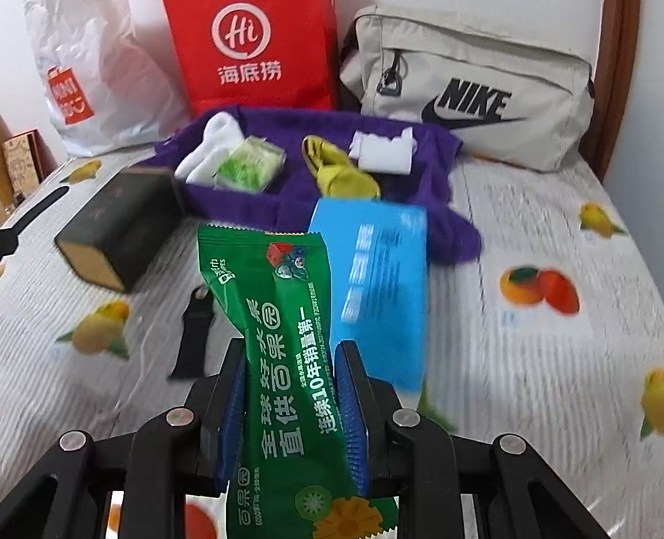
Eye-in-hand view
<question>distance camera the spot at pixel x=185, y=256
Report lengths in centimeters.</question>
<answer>32.2 cm.</answer>
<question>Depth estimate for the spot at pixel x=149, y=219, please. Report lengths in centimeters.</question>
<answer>30.0 cm.</answer>
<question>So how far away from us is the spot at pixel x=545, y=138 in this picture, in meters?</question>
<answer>0.384 m.</answer>
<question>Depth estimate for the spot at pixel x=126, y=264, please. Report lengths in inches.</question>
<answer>11.0 in.</answer>
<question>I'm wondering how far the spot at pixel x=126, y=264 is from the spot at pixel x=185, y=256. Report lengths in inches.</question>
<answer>2.4 in.</answer>
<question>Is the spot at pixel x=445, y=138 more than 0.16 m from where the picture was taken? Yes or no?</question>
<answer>Yes.</answer>
